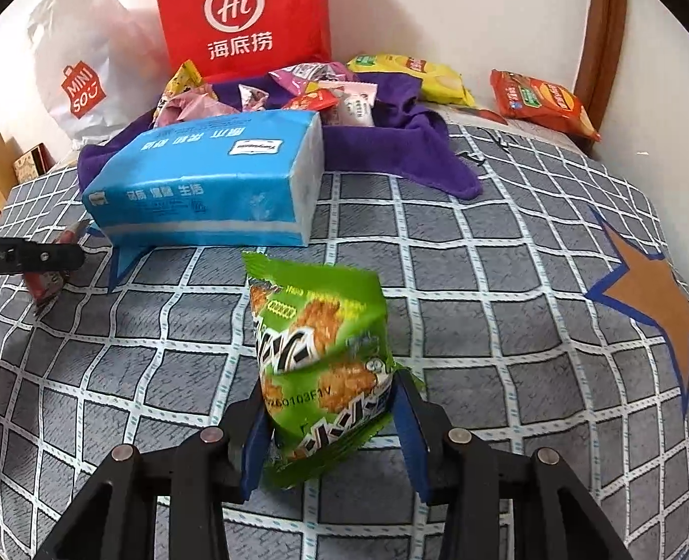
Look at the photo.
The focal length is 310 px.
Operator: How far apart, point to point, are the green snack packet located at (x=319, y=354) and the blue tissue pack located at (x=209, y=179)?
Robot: 108 mm
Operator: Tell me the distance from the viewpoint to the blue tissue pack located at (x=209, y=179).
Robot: 140 mm
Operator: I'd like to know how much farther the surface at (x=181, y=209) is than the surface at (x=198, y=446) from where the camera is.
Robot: 90 mm
